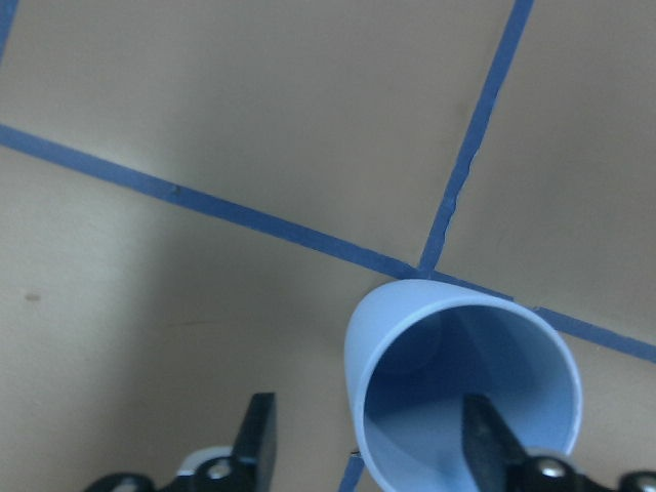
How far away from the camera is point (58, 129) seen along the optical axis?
235mm

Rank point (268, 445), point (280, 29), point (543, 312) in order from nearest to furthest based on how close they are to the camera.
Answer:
point (268, 445) → point (280, 29) → point (543, 312)

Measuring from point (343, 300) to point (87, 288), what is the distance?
0.133m

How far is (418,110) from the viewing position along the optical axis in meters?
0.251

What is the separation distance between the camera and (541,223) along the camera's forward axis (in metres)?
0.264

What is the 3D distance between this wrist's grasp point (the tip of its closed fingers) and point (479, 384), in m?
0.087

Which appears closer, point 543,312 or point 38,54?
point 38,54

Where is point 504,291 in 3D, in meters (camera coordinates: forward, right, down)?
(0.267, 0.098, 0.025)

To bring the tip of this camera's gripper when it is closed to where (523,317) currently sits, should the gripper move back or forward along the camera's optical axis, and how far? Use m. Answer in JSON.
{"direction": "forward", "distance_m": 0.020}

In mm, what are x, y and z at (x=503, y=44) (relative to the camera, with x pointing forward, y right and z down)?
(251, 92, -108)

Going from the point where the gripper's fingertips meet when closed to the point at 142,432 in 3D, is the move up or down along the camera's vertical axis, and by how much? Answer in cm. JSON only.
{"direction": "down", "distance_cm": 4.1}

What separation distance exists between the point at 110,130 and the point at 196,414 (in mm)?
154

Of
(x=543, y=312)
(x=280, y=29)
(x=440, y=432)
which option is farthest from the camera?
(x=543, y=312)

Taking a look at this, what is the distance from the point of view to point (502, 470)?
116 millimetres

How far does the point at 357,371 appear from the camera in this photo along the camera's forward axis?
16.5 cm

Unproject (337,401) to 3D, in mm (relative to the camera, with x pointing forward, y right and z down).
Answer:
(263, 4, 85)

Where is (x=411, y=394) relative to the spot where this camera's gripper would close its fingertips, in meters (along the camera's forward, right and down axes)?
(0.085, 0.029, 0.018)

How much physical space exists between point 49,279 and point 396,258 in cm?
18.0

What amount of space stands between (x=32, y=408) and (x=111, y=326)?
6.0 cm

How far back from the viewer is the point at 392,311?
6.94 inches

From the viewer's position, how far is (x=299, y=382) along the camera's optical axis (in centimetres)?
26.0

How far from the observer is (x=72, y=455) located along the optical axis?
252mm

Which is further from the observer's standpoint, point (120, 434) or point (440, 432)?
point (120, 434)

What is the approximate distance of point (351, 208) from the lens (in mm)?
253

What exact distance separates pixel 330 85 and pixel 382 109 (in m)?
0.030

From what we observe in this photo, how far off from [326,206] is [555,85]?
0.460ft
